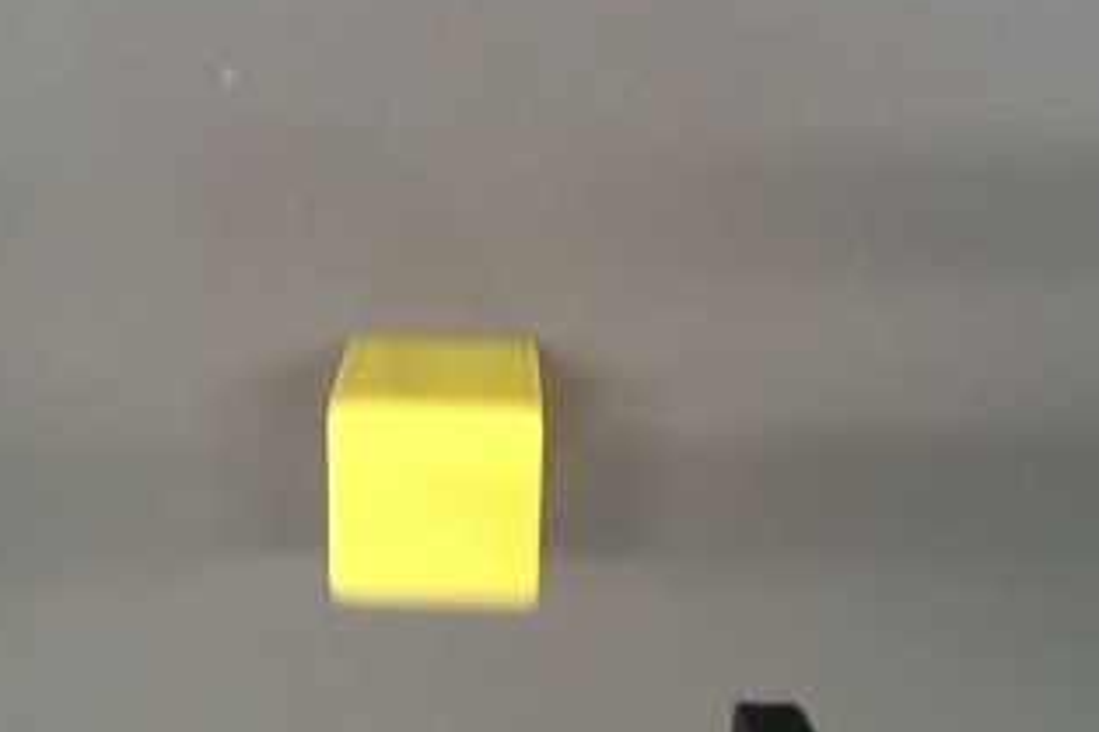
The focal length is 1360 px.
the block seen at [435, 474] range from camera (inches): 12.2
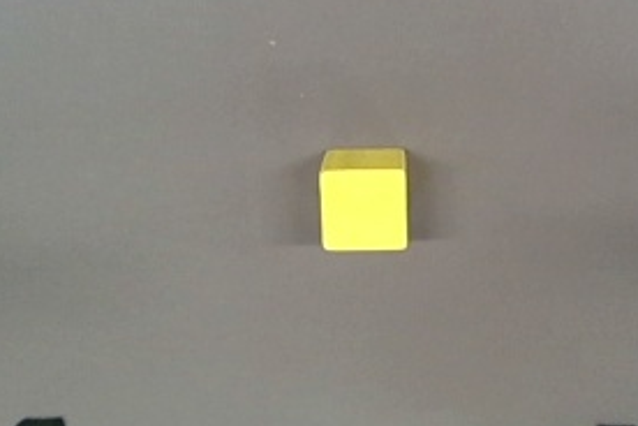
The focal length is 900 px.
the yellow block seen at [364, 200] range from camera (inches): 20.3
